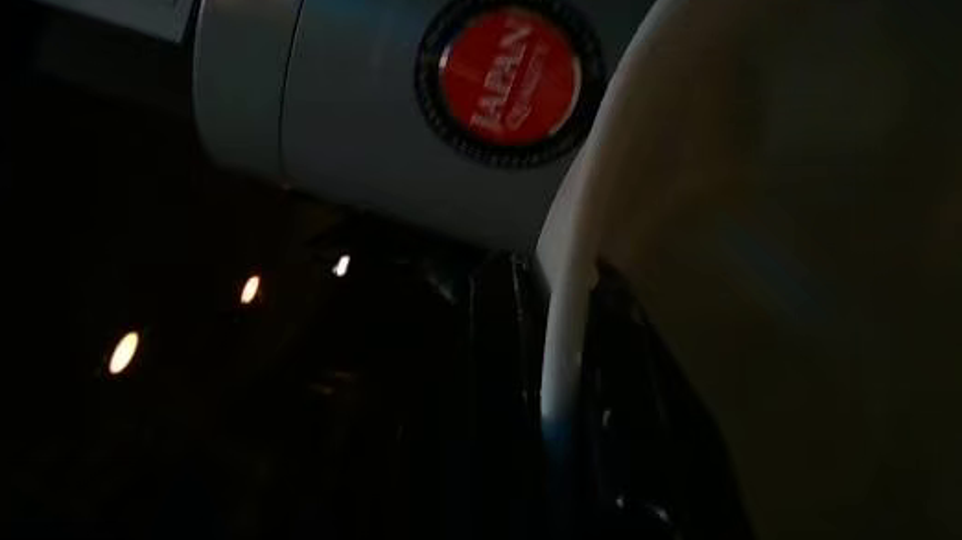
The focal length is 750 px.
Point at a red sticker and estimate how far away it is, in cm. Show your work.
Location: (509, 72)
Edges: (464, 30), (561, 127)
Size in the image = √((561 − 464)² + (127 − 30)²) = 137 px
True size ≈ 3.5 cm
Depth = focal length × true size / size in the image = 750 × 3.5 / 137 = 19.2 cm
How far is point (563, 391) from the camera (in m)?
0.077
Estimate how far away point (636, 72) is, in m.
0.082
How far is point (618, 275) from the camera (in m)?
0.086
